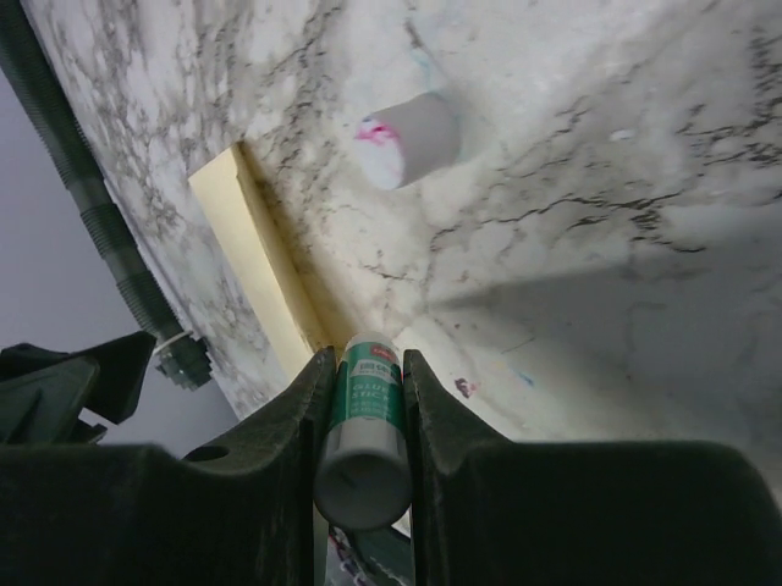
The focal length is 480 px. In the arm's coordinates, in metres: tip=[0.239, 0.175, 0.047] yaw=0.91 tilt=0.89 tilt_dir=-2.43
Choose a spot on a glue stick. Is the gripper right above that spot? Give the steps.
Glue stick: pixel (362, 488)
Spot straight below the gripper: (393, 348)
Offset right in the picture ~ 0.039 m, ignoring height (the point only appears left of the landing spot because of the viewpoint)
Offset up in the picture ~ 0.018 m, ignoring height (the point only appears below the landing spot because of the viewpoint)
Picture right, in the arm's axes = (cos(yaw), sin(yaw)) = (cos(0.91), sin(0.91)) = (0.614, 0.790)
Picture up, in the arm's axes = (-sin(yaw), cos(yaw)) = (-0.790, 0.614)
Move = offset right * picture right + offset up * picture up = 0.039 * (0.614, 0.790) + 0.018 * (-0.790, 0.614) = (0.010, 0.042) m
New position = tip + move = (0.239, 0.175) + (0.010, 0.042) = (0.249, 0.217) m
Distance to move = sqrt(0.010**2 + 0.042**2) = 0.043 m
Lined up (within 0.02 m)? 0.043 >= 0.02, so no
